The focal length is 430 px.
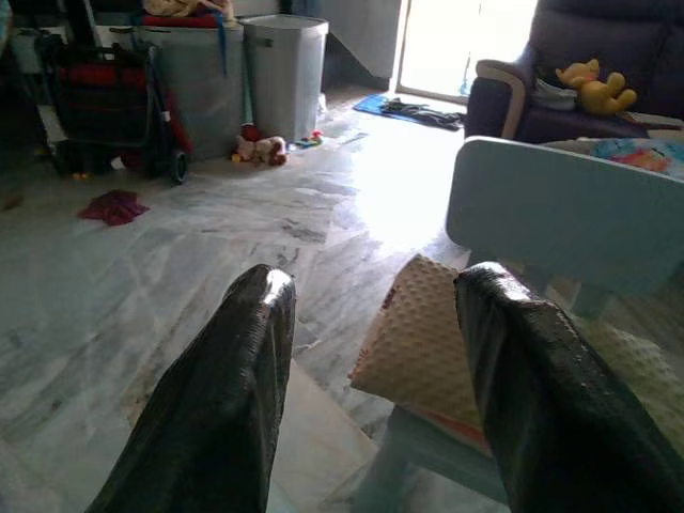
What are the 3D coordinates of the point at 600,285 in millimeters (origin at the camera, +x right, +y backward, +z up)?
(409, -708, -59)

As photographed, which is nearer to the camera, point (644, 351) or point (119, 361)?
point (644, 351)

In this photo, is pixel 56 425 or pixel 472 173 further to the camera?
pixel 56 425

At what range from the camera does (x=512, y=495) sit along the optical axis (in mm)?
73

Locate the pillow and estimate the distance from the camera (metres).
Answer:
[422,343], 0.642 metres

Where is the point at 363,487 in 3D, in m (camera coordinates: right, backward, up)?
(0.033, -0.805, -0.439)

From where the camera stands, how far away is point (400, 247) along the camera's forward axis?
156.2 centimetres

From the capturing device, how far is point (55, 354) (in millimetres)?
1088

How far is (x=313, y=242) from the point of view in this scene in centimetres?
155.7

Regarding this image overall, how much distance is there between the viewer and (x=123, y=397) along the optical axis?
1.005m

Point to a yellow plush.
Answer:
(595, 88)

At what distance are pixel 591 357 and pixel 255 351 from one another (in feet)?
0.163

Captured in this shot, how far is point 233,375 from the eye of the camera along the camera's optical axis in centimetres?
6.2

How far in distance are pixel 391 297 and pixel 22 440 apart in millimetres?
830

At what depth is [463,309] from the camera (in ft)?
0.322

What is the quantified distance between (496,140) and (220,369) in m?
0.706

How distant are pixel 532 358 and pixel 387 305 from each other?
2.239 feet

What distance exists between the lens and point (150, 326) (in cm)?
118.4

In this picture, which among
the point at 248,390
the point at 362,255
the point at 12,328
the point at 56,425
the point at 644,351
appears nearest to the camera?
the point at 248,390
